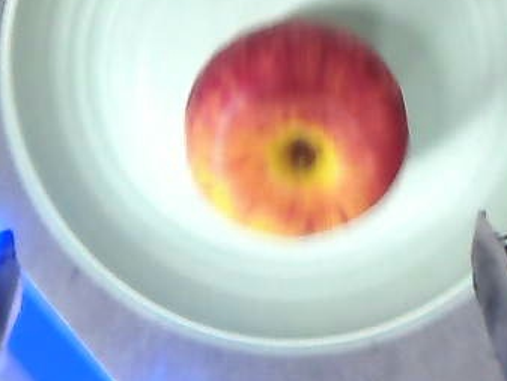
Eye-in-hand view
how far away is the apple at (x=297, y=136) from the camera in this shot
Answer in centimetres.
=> Its depth is about 20.0cm.
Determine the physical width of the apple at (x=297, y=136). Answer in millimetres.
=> Somewhere near 66mm.
